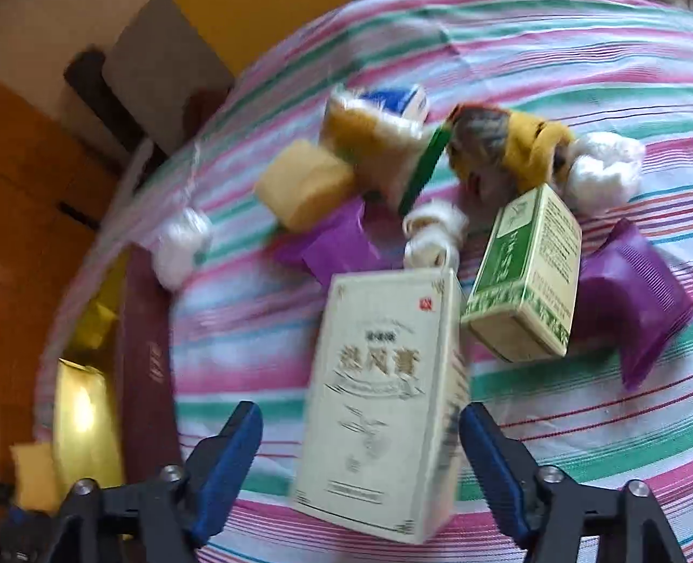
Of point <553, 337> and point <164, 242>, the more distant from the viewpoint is point <164, 242>.
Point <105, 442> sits 277 mm from the camera.
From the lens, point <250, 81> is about 364 mm away.
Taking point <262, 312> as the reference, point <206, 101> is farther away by 526 mm.
